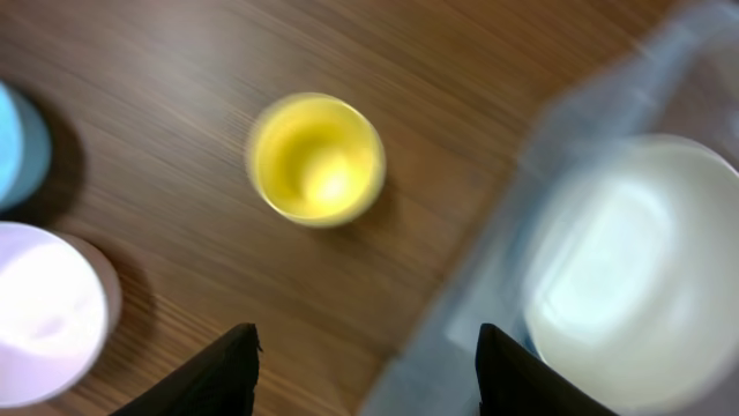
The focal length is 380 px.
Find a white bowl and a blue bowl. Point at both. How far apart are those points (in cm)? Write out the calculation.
White bowl: at (60, 290), depth: about 28.2 cm
Blue bowl: at (24, 132), depth: about 24.4 cm
Gap across the image: about 11.3 cm
Depth gap = 28.2 - 24.4 = 3.8 cm
Distance = sqrt(gap across the image^2 + depth gap^2) = sqrt(11.3^2 + 3.8^2) = 11.9 cm
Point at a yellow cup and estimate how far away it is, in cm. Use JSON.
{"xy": [314, 149], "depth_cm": 30.5}
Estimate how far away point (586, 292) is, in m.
0.32
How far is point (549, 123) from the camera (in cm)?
33.3
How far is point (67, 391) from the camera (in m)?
0.29
